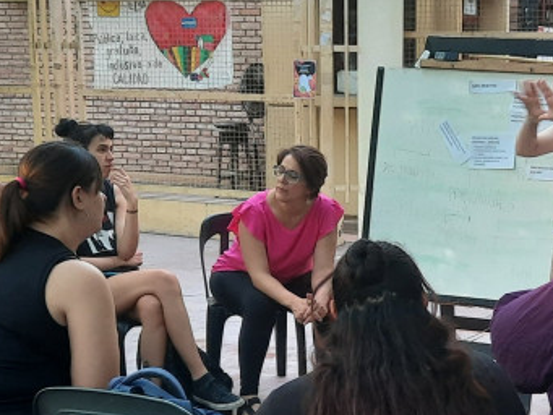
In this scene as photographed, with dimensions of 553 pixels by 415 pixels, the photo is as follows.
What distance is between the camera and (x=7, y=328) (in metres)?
3.17

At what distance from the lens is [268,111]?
1034 centimetres

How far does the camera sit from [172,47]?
1066 centimetres

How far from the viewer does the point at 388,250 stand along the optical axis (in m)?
2.37

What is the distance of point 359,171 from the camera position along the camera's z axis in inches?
408

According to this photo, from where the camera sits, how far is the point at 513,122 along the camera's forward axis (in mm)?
5834

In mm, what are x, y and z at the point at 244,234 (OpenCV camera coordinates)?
(-133, 118, 5492)

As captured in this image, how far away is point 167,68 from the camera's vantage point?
10.7 m

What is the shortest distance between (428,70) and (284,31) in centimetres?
447

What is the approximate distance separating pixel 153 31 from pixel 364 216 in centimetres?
495

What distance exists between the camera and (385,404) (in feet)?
7.26

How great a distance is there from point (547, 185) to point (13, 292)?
324 centimetres

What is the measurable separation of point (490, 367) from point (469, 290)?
351cm

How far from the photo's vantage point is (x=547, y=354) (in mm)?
2626

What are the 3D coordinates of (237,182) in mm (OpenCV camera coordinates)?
(-331, -218, 11478)

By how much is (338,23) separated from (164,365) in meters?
8.16

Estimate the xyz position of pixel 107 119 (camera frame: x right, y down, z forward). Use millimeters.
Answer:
(-1505, -790, 11939)
